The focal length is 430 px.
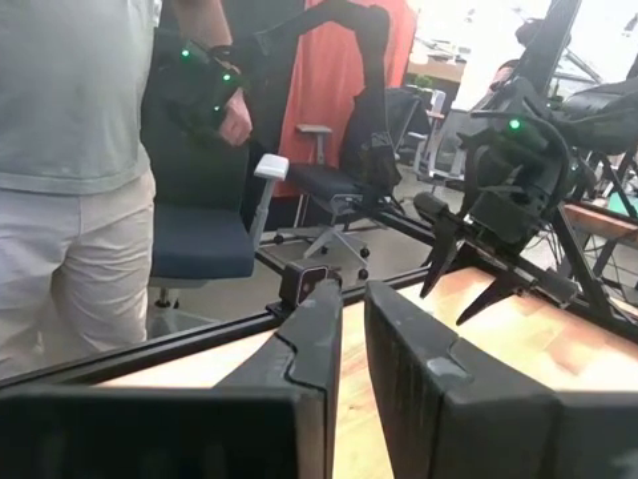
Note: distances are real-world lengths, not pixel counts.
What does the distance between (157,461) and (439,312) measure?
60.8 cm

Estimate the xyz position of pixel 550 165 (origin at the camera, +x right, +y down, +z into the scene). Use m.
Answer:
(0.225, -0.072, 0.422)

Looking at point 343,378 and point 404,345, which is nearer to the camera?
point 404,345

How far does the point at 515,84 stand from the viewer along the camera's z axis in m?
0.427

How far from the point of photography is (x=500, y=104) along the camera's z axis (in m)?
0.420

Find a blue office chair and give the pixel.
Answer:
(201, 233)

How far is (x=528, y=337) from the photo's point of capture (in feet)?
1.956

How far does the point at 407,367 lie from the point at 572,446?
0.038 meters

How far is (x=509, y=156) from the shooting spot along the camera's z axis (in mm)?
421

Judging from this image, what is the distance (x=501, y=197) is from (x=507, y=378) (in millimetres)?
360

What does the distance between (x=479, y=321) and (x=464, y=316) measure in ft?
0.566

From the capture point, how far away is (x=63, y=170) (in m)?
0.568

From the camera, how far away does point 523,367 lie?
50.5 centimetres

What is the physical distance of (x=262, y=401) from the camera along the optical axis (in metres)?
0.034

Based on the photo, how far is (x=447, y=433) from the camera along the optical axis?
0.199ft

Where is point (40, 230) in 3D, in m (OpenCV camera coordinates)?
(-0.386, -0.012, 0.583)

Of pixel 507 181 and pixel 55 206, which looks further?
pixel 55 206

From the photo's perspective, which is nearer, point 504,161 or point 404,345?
point 404,345
